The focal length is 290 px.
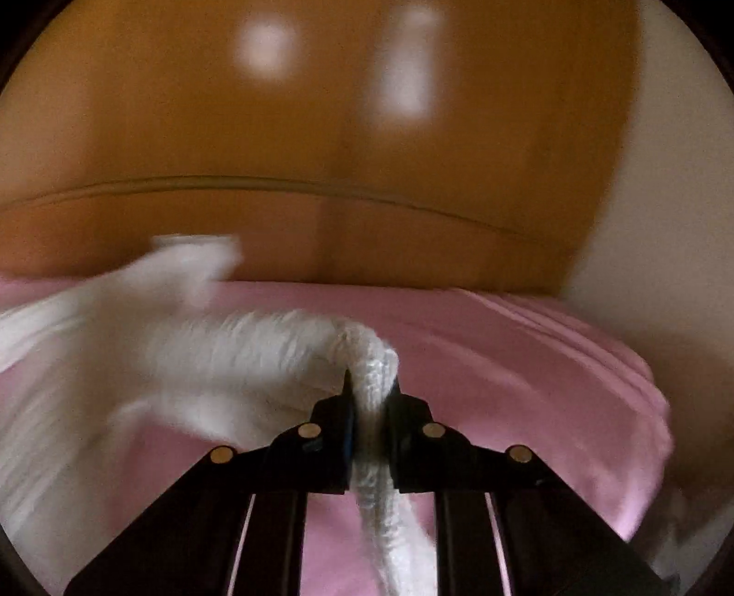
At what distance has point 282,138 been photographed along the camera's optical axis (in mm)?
356

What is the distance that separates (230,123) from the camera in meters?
0.32

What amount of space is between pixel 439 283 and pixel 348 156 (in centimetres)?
32.6

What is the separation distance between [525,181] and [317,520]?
647 mm

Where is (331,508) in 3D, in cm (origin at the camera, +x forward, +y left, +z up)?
(16.4, 2.5, -15.1)

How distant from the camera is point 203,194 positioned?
361 millimetres

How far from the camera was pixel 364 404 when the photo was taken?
92mm

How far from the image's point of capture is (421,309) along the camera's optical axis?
47.1cm

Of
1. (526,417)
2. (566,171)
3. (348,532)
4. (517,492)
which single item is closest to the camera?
(517,492)

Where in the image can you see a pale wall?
[667, 206]

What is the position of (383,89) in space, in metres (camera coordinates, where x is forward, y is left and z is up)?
(0.340, -0.024, 0.308)

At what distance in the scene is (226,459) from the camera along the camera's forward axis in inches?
2.36

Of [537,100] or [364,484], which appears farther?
[537,100]

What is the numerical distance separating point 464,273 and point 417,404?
21.90 inches

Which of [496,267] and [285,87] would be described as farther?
[496,267]

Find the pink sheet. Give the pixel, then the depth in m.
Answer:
(506,367), 0.375 m

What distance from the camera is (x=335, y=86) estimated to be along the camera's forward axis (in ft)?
1.07

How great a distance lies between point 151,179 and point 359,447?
1.506 ft

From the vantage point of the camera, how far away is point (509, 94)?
375mm
